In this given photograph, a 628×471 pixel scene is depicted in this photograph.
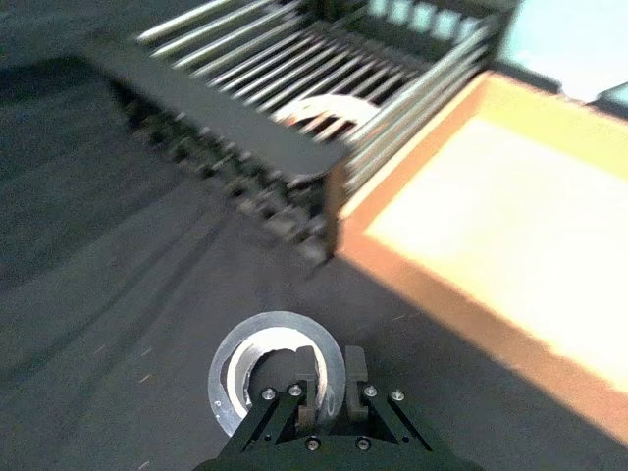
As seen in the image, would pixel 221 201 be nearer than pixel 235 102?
No

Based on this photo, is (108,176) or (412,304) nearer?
(412,304)

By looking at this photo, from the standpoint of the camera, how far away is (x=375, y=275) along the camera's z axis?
0.243 metres

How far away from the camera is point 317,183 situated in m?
0.196

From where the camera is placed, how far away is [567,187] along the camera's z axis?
0.944ft

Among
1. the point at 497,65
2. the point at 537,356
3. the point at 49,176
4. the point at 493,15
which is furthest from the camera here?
the point at 497,65

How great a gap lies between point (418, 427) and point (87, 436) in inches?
6.39

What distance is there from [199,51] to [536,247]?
307 mm

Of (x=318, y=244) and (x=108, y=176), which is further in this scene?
(x=108, y=176)

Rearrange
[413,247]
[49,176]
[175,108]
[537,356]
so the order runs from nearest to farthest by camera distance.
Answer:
1. [537,356]
2. [175,108]
3. [413,247]
4. [49,176]

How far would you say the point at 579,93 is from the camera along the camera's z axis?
1.151ft

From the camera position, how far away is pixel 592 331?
220 mm

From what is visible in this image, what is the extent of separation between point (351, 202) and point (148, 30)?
0.207 m

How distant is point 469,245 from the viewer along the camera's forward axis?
257 millimetres

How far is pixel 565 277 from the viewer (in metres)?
0.241

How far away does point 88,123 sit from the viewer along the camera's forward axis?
347mm

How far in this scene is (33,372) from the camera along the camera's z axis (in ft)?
0.692

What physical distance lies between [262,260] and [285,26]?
0.270m

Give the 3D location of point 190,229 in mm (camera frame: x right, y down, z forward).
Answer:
(-88, -9, 270)

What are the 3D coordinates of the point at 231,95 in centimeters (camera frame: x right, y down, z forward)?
(-4.8, -8.2, 21.7)

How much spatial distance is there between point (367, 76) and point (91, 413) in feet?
1.135

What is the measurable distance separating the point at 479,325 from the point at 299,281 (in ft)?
0.349

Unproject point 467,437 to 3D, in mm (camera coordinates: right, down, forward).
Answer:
(74, 97, 189)
